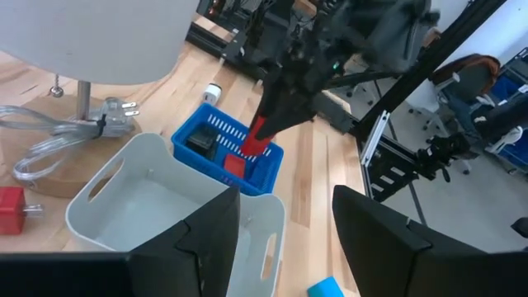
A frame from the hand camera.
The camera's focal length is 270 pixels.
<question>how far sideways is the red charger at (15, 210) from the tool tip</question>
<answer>Left 9.1in.</answer>
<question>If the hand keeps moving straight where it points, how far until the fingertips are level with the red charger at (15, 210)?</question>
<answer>4.1in.</answer>
